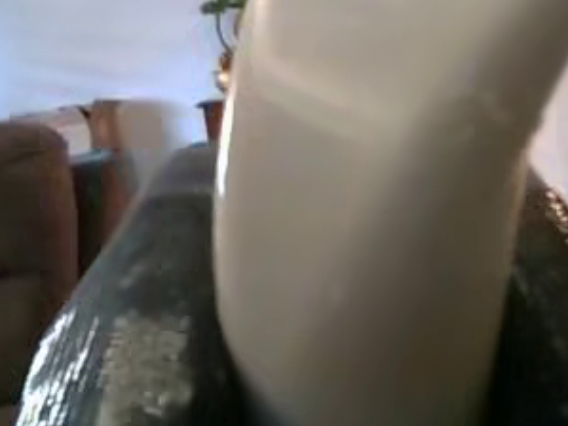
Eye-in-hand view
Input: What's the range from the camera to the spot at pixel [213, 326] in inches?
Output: The spot at pixel [213, 326] is at a depth of 2.5 inches.
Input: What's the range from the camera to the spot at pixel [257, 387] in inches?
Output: The spot at pixel [257, 387] is at a depth of 2.4 inches.
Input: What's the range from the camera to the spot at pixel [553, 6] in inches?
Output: The spot at pixel [553, 6] is at a depth of 2.8 inches.
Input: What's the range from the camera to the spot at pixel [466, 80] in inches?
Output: The spot at pixel [466, 80] is at a depth of 2.9 inches.
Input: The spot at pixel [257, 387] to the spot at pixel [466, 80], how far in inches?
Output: Taking depth into account, the spot at pixel [257, 387] and the spot at pixel [466, 80] are 1.4 inches apart.
